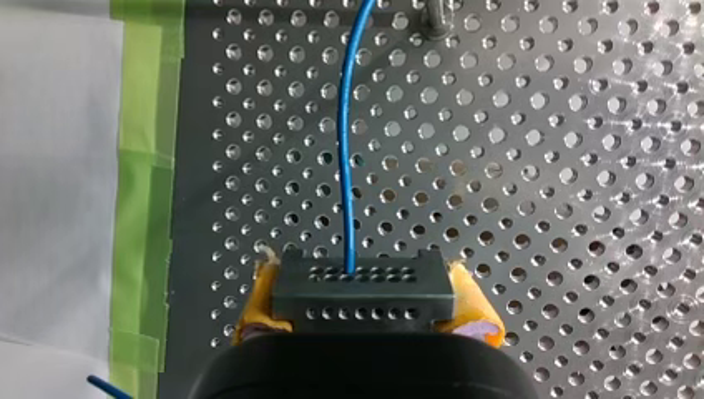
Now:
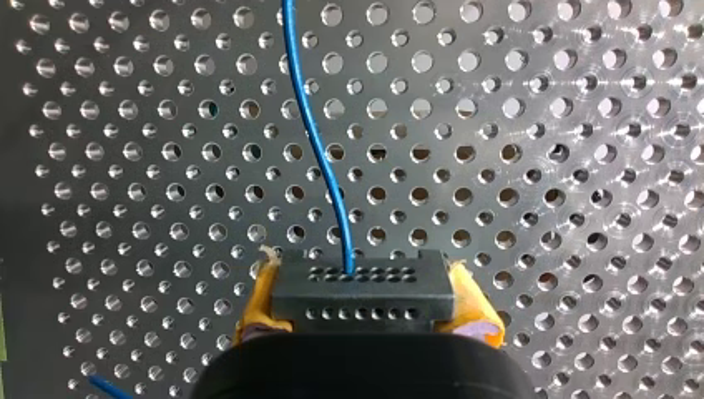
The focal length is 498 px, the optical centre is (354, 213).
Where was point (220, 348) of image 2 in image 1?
hidden
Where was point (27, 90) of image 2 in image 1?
[215, 166]
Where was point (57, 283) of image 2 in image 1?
[215, 314]
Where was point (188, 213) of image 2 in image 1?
hidden
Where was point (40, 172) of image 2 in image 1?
[215, 228]
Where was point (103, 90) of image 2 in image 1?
[275, 172]
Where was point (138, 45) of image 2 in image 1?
[307, 141]
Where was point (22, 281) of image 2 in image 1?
[187, 311]
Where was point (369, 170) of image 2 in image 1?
[478, 250]
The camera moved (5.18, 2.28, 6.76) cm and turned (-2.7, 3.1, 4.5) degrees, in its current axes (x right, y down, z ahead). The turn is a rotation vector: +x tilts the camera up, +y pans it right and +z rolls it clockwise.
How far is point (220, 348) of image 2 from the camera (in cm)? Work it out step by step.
In image 1: hidden, so can't triangulate
Depth ≈ 26.5 cm
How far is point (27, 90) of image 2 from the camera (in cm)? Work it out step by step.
In image 1: (215, 166)
Lens distortion: small
Corrected for the turn = (215, 166) rotated by (2.7, -3.1, -4.5) degrees = (180, 154)
Disparity in x = 180 - 27 = 153 px
Pixels from centre = 180 - 354 = -174 px
Depth = (focal length * move right - pixels from centre * move ahead) / disparity = (498 * 5.18 - (-174) * 6.76) / 153 = (2579.64 - (-1176.24)) / 153 = 3755.88 / 153 = 24.5 cm
